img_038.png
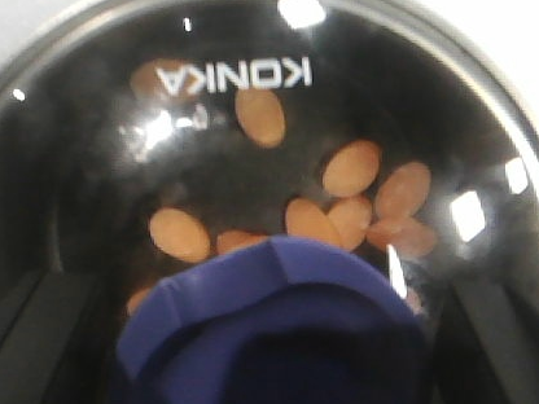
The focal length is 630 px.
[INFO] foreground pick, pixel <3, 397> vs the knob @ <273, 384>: Pixel <3, 397>
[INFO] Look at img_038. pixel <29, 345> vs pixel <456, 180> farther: Pixel <456, 180>
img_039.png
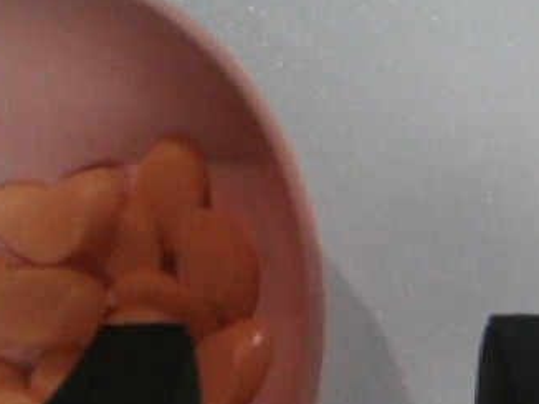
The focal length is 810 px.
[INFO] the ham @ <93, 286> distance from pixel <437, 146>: 8.8 centimetres
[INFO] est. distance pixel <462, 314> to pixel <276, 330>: 5.0 centimetres
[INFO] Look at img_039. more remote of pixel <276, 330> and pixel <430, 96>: Pixel <430, 96>
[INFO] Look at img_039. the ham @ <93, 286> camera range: 18.8 centimetres
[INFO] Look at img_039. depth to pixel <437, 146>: 20.0 centimetres
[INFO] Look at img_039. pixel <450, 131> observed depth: 20.0 centimetres
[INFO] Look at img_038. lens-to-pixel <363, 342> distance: 9.9 centimetres
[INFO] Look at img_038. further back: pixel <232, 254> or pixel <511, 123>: Pixel <511, 123>
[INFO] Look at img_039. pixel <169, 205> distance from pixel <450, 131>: 7.1 centimetres
